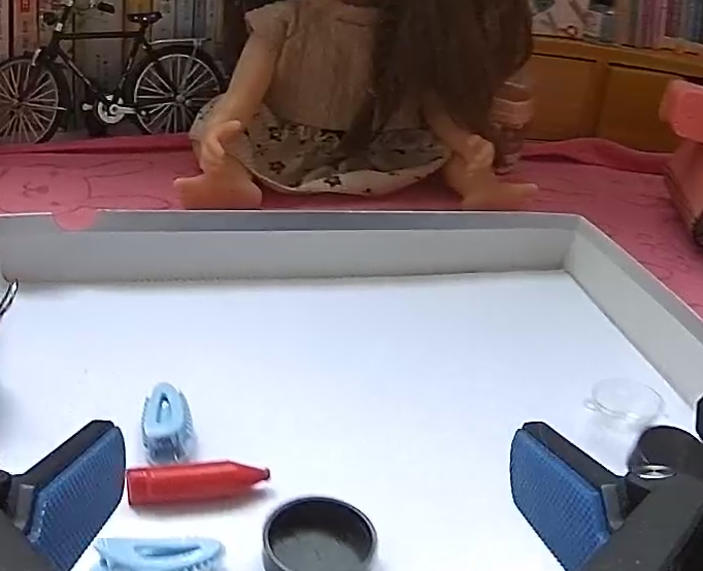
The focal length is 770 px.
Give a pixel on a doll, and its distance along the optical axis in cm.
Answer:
(360, 42), 44.6 cm

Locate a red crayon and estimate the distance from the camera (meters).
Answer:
(197, 482), 0.235 meters

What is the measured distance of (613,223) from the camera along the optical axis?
0.50 m

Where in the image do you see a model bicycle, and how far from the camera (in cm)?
[108, 108], 49.5 cm

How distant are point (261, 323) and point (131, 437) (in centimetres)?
9.2

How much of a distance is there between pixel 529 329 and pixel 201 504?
18.9 centimetres

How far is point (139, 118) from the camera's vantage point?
504mm

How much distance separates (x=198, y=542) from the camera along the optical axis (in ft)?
0.70

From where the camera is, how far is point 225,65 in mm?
514

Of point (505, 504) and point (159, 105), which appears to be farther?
point (159, 105)

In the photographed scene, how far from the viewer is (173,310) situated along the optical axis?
334 mm

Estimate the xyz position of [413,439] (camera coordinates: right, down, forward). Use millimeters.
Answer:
(23, 58, 285)

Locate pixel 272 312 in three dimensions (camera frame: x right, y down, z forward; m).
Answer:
(-0.035, 0.012, 0.346)

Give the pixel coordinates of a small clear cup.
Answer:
(625, 400)

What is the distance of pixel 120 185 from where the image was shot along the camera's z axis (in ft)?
1.49

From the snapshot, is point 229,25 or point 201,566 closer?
point 201,566

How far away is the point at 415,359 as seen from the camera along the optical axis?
0.33m

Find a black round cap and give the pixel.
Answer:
(321, 544)

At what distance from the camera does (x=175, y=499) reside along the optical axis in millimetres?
233

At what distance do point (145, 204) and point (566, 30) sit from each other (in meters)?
0.36

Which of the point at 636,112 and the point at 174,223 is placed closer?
the point at 174,223

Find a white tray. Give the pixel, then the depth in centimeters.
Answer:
(288, 243), 36.6 centimeters

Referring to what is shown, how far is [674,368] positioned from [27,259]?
0.30 m
